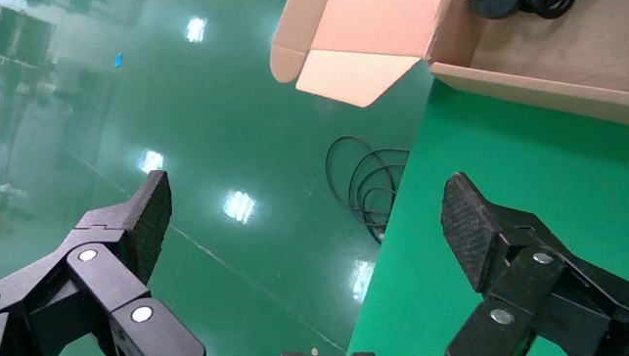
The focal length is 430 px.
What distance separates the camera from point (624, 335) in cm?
9.7

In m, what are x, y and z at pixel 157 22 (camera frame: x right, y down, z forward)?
(-0.695, -0.688, 1.799)

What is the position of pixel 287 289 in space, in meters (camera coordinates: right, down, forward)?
(-0.079, 0.308, 1.190)

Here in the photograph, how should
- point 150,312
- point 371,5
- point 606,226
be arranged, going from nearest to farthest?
point 150,312
point 606,226
point 371,5

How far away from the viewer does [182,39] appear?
1.664 metres

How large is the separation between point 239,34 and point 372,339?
130.8 cm

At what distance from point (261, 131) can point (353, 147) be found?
0.348 meters

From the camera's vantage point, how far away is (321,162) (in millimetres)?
1175

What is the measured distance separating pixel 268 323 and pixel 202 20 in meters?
1.137

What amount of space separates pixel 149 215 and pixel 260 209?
3.830 feet

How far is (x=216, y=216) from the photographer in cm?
140.1

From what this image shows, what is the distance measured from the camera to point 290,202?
1.222 meters

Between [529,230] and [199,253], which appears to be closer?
[529,230]

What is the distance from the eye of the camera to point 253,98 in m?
1.369

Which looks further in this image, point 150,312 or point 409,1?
point 409,1

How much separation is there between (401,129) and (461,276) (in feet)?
2.471

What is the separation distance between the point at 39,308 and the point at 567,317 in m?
0.122

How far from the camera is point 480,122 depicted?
320mm

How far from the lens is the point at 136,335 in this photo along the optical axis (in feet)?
0.259

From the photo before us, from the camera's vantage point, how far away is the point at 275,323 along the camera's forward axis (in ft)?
3.942

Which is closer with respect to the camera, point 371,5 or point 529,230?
point 529,230

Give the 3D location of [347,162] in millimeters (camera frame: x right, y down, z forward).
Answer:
(84, -40, 1119)

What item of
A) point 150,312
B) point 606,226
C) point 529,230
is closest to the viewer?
point 150,312
